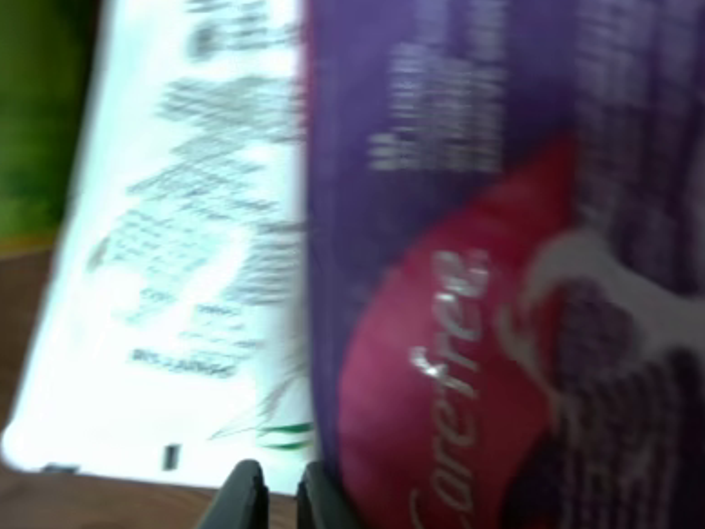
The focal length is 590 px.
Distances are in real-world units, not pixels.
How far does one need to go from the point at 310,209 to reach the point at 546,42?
37 millimetres

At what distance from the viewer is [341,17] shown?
79 mm

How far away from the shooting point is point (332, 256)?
0.273ft

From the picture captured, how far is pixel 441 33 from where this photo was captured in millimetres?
73

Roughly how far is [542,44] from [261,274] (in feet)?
0.201

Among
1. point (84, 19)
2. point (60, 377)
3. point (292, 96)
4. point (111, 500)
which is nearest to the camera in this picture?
point (292, 96)

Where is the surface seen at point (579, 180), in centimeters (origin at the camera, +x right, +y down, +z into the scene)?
(2.6, -1.0, 7.2)

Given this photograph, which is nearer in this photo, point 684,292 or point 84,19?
point 684,292

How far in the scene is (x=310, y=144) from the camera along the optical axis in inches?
3.38

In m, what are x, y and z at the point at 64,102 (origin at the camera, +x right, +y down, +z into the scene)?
(-0.069, -0.039, 0.135)

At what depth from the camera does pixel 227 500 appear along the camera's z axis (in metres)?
0.076

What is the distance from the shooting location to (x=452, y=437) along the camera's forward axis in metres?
0.075

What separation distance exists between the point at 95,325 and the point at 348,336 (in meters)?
0.063

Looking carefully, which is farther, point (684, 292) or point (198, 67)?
point (198, 67)

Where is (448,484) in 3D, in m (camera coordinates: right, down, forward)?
(0.012, 0.028, 0.075)

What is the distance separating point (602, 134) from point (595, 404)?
31mm

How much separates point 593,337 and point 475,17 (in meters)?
0.040

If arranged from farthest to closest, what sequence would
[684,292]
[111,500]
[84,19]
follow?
[111,500], [84,19], [684,292]

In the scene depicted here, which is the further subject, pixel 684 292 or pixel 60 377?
pixel 60 377

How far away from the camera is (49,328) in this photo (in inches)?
4.74

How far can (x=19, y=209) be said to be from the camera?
125 mm

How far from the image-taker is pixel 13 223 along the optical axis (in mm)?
125
